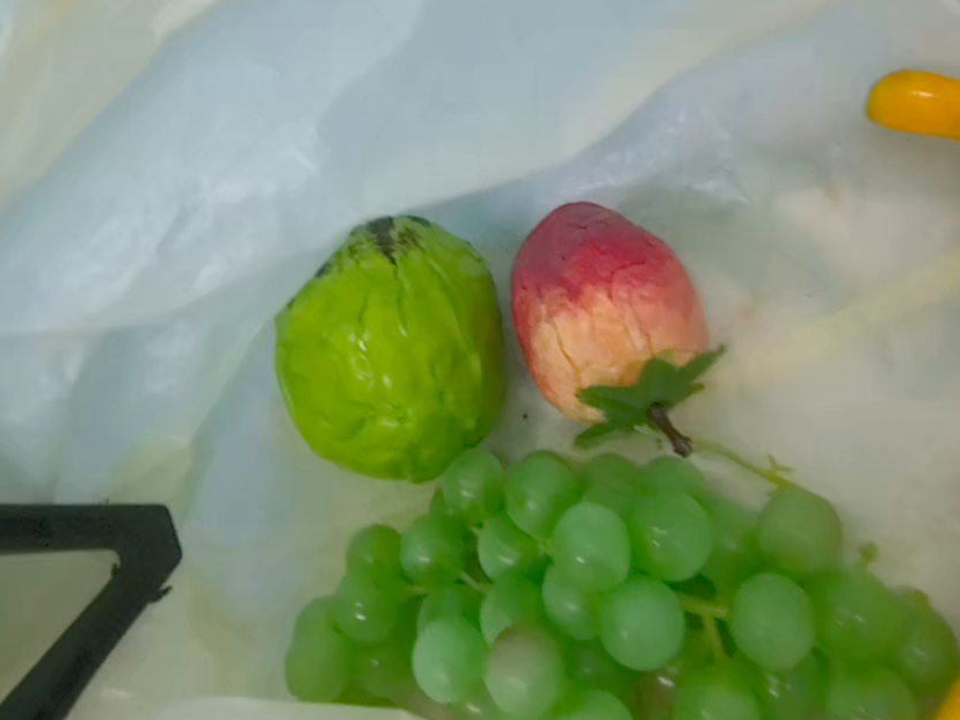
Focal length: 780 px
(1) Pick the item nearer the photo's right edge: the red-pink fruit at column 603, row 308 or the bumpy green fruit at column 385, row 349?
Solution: the red-pink fruit
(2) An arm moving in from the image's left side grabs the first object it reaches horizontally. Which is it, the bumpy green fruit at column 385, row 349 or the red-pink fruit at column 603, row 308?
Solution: the bumpy green fruit
